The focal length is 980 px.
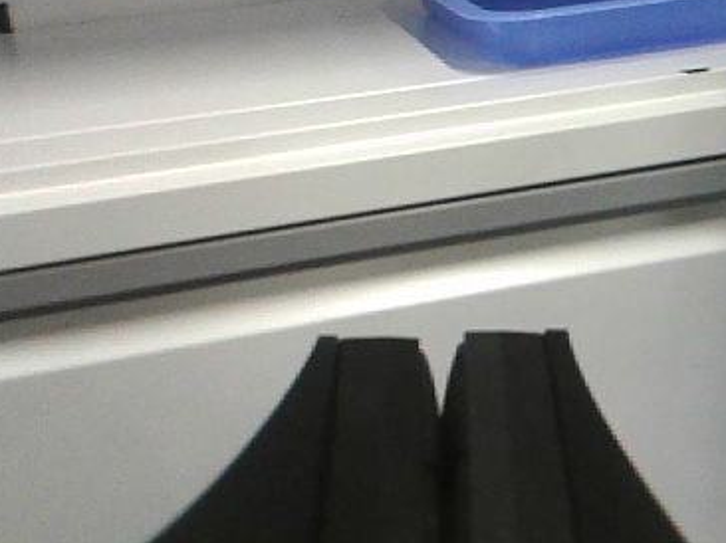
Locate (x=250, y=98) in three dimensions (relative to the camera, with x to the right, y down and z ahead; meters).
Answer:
(-0.058, -0.090, 0.505)

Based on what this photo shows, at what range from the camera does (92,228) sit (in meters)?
0.408

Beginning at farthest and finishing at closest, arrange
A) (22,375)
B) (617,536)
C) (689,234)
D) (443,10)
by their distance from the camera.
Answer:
(443,10)
(689,234)
(22,375)
(617,536)

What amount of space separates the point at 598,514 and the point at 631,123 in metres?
0.370

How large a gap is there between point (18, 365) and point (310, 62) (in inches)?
9.59

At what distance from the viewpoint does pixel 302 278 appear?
0.437 metres

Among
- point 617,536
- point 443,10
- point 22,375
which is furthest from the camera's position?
point 443,10

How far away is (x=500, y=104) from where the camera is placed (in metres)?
0.442

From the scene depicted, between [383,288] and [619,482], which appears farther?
[383,288]

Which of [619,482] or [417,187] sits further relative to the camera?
[417,187]

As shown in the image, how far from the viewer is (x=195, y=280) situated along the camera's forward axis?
1.414 ft

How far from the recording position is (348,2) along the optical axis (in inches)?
30.31

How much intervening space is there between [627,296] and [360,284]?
127 mm

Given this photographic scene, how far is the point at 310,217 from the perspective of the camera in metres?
0.421

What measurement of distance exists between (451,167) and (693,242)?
0.419ft

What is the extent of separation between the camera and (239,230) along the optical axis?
0.421 metres

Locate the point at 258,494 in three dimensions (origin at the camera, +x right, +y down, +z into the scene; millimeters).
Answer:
(-9, 18, 86)

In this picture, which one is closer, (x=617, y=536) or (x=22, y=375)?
(x=617, y=536)

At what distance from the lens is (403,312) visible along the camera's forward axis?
438 mm

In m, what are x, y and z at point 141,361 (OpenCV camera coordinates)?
(-0.092, 0.037, 0.427)

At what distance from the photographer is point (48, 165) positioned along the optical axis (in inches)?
16.73

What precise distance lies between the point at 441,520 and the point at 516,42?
438 millimetres

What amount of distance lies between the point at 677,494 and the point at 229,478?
460 millimetres
